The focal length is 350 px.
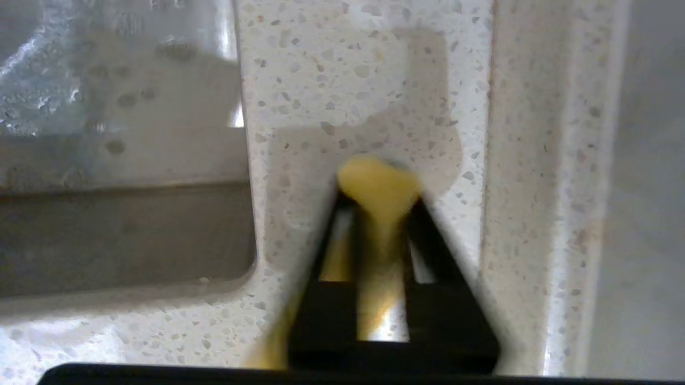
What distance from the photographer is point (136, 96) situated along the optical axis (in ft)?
0.998

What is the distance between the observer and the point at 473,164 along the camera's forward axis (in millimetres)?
138

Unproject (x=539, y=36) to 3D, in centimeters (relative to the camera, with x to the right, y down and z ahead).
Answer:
(6.5, -5.3, 11.3)

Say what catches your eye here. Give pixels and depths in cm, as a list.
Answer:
- yellow sponge (380, 185): 11.4 cm

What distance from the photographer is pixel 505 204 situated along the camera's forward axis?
13.4 centimetres

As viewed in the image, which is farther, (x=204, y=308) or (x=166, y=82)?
(x=166, y=82)

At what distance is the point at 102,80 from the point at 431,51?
30.1 centimetres

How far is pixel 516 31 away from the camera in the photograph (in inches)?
4.81

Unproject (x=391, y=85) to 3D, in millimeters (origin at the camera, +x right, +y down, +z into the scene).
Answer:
(18, -41, 129)

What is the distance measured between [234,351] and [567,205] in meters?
0.135

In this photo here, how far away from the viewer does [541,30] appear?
11.2 centimetres

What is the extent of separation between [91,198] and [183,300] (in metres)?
0.226

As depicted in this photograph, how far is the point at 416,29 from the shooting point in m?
0.126

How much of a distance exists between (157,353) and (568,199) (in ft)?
0.532

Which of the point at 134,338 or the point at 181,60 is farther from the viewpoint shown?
the point at 181,60

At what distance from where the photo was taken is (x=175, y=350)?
0.139 m

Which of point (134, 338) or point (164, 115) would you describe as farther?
point (164, 115)

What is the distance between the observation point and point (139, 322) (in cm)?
13.6
